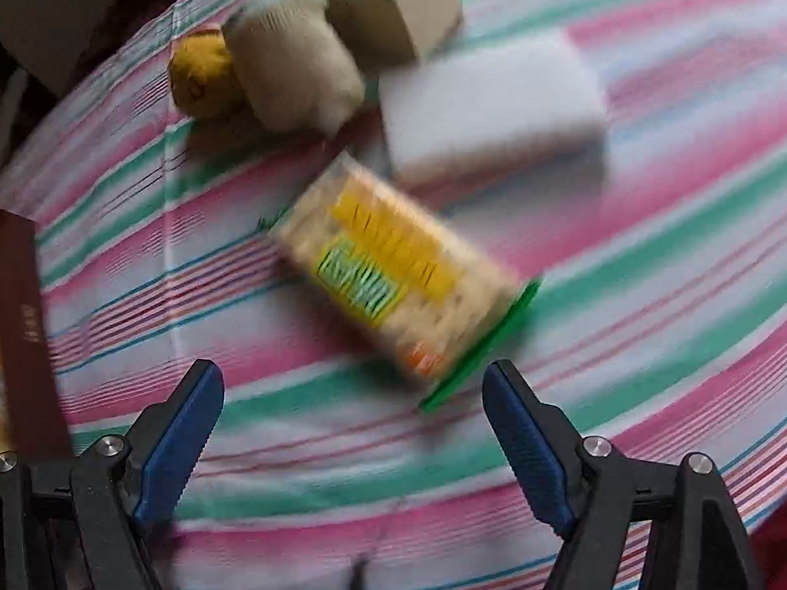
[request] In the robot's view, is the cracker packet narrower than 10 cm? Return a boolean.
[reply] True
[request] Considering only the image's vertical axis, to reach the sponge block located at [491, 111], which way does the cracker packet need to move?
[reply] Up.
